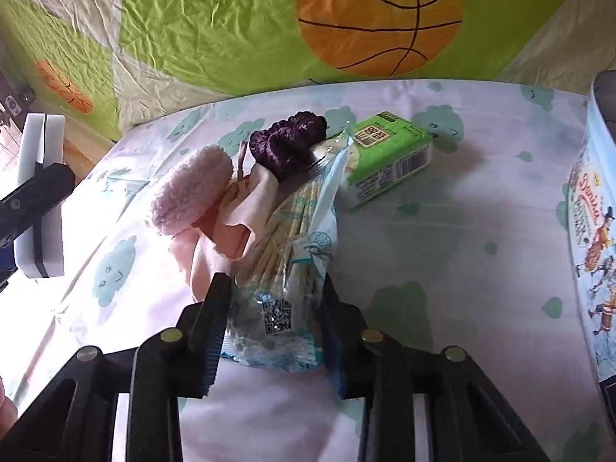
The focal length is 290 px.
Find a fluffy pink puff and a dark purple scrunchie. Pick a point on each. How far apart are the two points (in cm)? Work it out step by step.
Fluffy pink puff: at (191, 190), depth ~ 17.2 cm
Dark purple scrunchie: at (289, 143), depth ~ 18.3 cm
Offset in the image plane ~ 6.9 cm
Depth offset = 18.3 - 17.2 = 1.1 cm
Straight-line distance = sqrt(offset in the image plane**2 + depth offset**2) = sqrt(6.9**2 + 1.1**2) = 7.0 cm
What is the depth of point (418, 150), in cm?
15.4
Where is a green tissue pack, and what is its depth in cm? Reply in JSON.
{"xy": [391, 152], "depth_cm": 15.3}
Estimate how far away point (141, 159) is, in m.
0.350
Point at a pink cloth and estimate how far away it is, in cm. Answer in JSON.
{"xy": [232, 226], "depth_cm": 16.0}
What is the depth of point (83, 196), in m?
0.358
